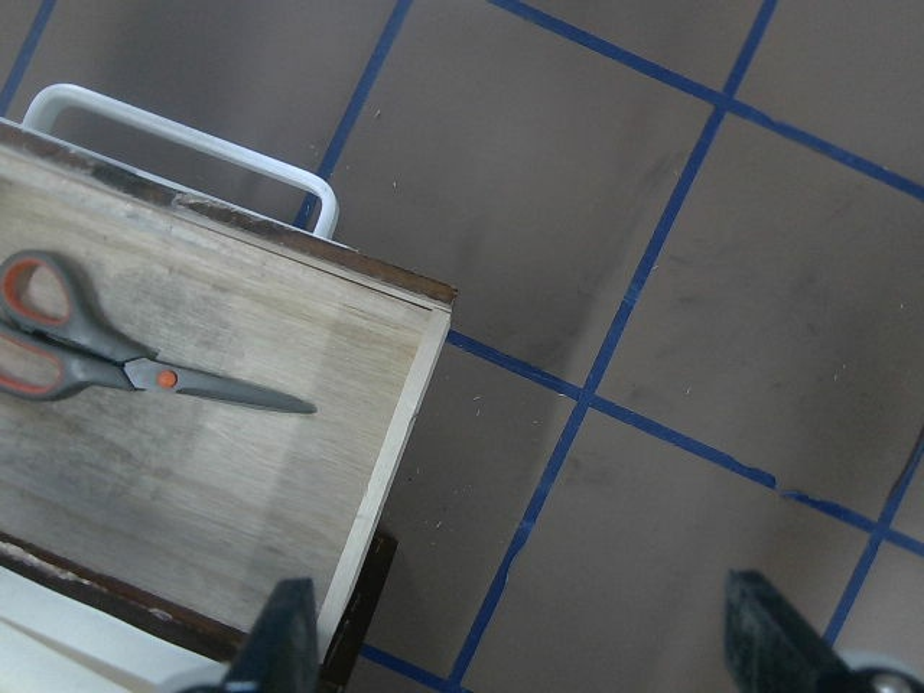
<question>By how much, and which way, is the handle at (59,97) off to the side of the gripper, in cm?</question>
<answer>I'd say 22.4 cm to the left.</answer>
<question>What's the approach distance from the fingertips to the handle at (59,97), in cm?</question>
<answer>Still 20.3 cm.</answer>
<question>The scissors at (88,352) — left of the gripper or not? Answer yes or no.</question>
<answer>Yes.</answer>
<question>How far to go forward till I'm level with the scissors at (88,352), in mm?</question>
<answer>About 210 mm along the axis.</answer>
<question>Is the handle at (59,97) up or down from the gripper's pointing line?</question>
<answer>The gripper should go up.</answer>
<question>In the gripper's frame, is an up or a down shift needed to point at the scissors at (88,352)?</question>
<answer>Move up.</answer>
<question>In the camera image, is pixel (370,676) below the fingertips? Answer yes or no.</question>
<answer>Yes.</answer>
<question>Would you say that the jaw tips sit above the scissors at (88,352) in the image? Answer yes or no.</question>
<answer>No.</answer>
